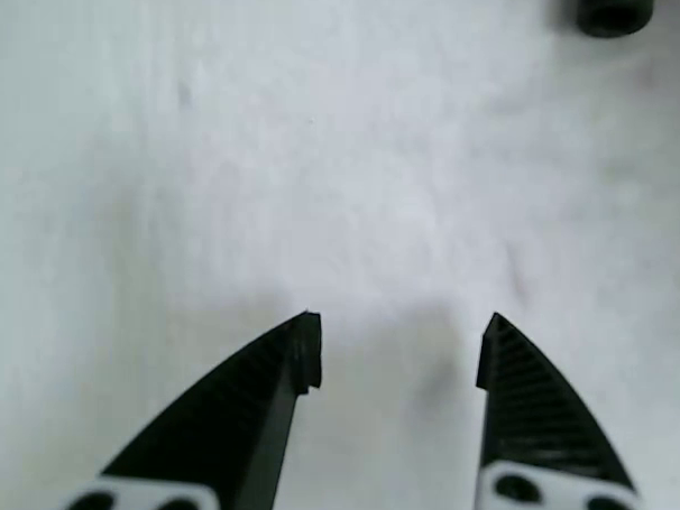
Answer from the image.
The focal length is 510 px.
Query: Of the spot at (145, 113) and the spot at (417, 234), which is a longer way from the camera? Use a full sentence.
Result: Looking at the spot at (145, 113) and the spot at (417, 234), the one further back is the spot at (145, 113).
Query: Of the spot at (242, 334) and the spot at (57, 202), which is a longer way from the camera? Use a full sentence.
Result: Looking at the spot at (242, 334) and the spot at (57, 202), the one further back is the spot at (57, 202).
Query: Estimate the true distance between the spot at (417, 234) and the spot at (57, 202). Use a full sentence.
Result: Between the spot at (417, 234) and the spot at (57, 202), the distance is 124 millimeters.
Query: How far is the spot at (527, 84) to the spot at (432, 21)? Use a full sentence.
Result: A straight line from the spot at (527, 84) to the spot at (432, 21) would be 35 millimeters long.
